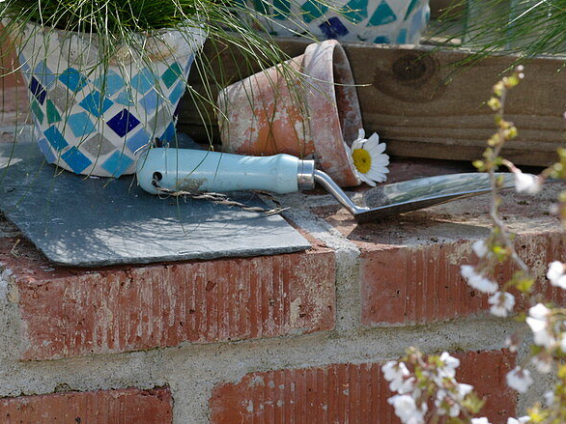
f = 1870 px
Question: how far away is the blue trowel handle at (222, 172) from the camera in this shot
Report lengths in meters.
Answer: About 1.202 m

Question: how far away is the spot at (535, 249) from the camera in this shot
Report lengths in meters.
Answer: About 1.169 m

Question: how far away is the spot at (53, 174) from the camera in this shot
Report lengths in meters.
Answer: About 1.240 m

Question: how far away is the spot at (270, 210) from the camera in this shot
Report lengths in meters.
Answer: About 1.199 m

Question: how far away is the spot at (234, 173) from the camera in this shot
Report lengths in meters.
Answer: About 1.202 m

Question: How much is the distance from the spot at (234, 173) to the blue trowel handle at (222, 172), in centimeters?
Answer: About 0.8 cm

